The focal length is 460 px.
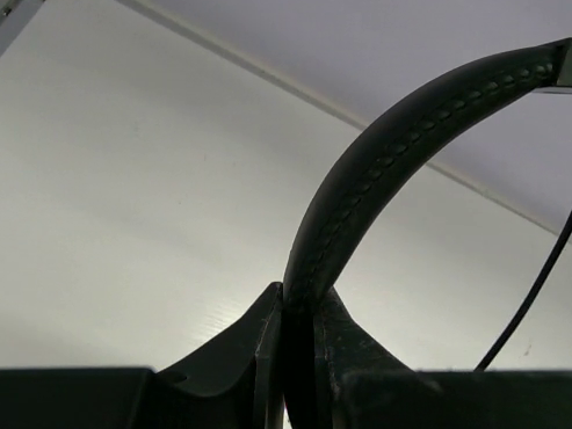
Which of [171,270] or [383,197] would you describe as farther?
[171,270]

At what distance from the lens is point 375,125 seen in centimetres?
11.0

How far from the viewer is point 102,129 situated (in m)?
0.449

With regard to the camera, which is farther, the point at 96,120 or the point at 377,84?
the point at 377,84

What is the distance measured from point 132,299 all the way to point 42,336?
0.238 feet

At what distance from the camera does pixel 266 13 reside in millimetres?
498

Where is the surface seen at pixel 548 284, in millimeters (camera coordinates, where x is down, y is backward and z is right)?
(96, -590, 359)

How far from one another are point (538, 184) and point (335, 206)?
58.8 cm

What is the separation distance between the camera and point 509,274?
1.872 feet

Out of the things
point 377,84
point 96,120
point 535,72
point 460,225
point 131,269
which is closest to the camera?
point 535,72

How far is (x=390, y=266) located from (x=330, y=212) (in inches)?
16.48

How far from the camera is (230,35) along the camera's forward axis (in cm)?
53.6

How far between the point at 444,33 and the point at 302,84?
0.582ft

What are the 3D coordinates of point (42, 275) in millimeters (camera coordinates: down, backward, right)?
(50, -382, -199)

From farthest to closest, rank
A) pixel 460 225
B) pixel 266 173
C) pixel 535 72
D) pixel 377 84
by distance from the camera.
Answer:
1. pixel 460 225
2. pixel 377 84
3. pixel 266 173
4. pixel 535 72

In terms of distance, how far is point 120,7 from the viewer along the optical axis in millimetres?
511

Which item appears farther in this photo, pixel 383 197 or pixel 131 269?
pixel 131 269

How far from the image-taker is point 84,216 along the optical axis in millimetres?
412

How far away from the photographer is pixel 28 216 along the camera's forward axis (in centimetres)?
39.6

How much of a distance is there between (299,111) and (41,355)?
362mm

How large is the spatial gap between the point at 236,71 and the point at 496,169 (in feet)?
1.177

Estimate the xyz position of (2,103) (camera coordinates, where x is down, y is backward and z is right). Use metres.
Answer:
(-0.098, -0.425, -0.251)

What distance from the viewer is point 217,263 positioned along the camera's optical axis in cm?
43.8
